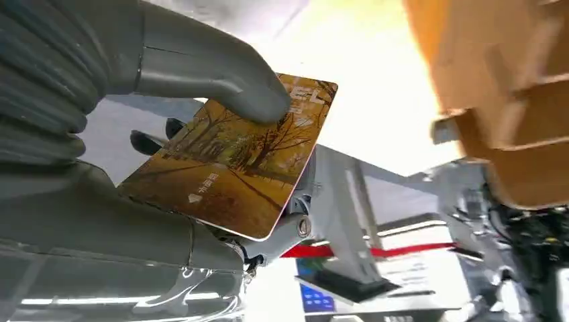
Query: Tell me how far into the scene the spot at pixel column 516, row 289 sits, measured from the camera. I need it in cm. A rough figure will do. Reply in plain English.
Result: From the viewpoint of this photo, the spot at pixel column 516, row 289 is 157 cm away.
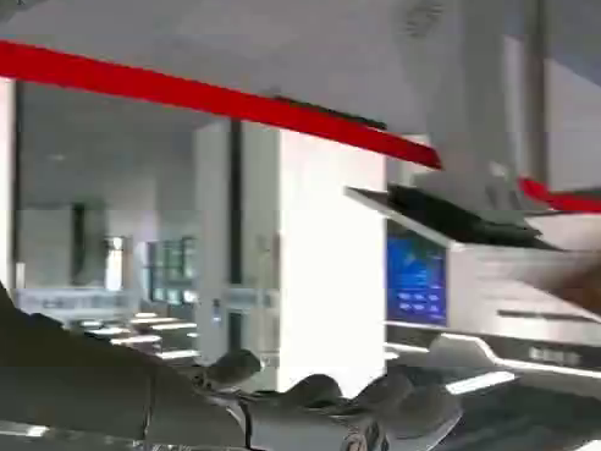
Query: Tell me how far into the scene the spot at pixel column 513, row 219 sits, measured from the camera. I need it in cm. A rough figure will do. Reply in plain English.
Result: From the viewpoint of this photo, the spot at pixel column 513, row 219 is 115 cm away.
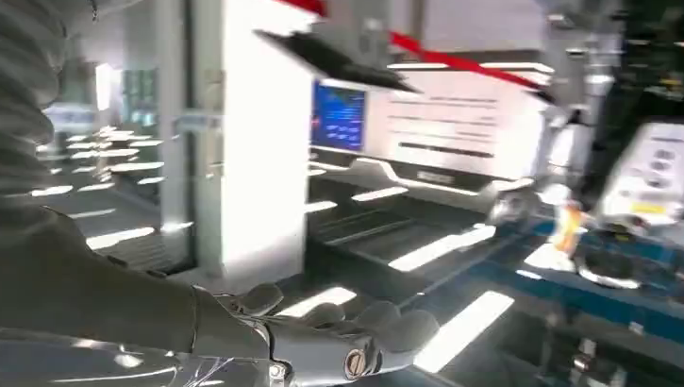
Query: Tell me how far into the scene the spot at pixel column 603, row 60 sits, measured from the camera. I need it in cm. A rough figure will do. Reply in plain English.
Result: From the viewpoint of this photo, the spot at pixel column 603, row 60 is 155 cm away.
